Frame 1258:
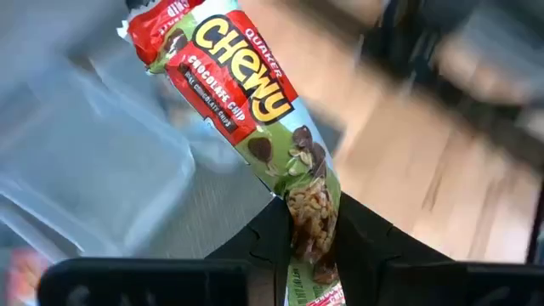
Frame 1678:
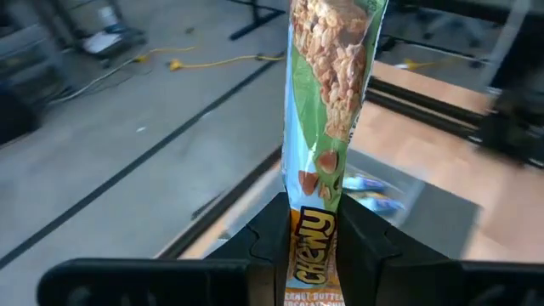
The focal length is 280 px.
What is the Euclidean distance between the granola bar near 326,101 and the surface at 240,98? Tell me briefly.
My estimate is 2.207 metres.
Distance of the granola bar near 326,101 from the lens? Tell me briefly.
I'd estimate 0.075 metres.
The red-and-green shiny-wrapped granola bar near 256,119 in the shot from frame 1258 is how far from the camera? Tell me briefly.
Depth: 0.093 metres.
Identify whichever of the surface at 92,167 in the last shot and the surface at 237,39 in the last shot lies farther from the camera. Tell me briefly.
Farther: the surface at 237,39 in the last shot
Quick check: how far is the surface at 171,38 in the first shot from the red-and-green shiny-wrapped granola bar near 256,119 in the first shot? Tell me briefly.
About 0.040 metres, straight-line.
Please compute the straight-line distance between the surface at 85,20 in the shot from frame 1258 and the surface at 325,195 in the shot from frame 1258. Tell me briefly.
Somewhere around 0.487 metres.
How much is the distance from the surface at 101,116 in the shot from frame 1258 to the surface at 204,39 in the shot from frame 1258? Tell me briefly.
Close to 0.344 metres.
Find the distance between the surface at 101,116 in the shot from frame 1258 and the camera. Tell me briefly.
The depth is 0.366 metres.
